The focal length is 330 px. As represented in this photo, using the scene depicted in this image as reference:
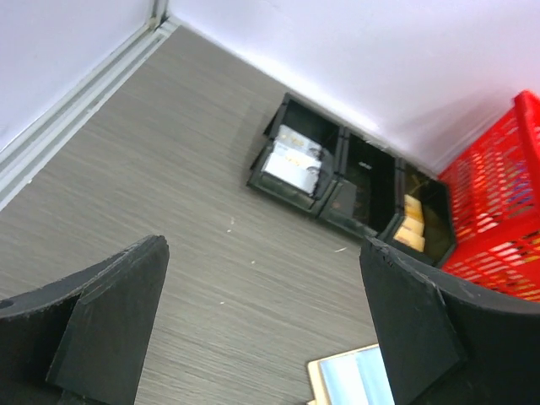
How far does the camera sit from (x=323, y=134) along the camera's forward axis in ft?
1.95

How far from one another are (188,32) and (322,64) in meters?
0.28

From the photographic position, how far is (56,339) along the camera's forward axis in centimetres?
7.1

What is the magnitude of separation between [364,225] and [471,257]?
0.19m

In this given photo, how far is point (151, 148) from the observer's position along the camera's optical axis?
1.572ft

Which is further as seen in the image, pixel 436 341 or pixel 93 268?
pixel 93 268

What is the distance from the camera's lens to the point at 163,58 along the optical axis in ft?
1.92

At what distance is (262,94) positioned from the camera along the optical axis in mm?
650

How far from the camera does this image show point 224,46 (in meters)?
0.68

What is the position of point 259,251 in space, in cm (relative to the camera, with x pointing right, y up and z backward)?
(-1.6, -6.6, -47.2)

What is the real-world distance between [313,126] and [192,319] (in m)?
0.38

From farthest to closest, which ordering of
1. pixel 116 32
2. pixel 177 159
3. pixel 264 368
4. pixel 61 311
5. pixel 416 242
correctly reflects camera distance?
pixel 416 242 > pixel 116 32 > pixel 177 159 > pixel 264 368 > pixel 61 311

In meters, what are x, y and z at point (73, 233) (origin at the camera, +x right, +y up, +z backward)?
(-0.227, -0.033, -0.379)

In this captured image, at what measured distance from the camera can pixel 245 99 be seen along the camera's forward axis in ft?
2.04

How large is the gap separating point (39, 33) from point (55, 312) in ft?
1.40

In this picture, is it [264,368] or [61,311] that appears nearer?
[61,311]

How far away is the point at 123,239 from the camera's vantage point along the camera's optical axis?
1.310ft
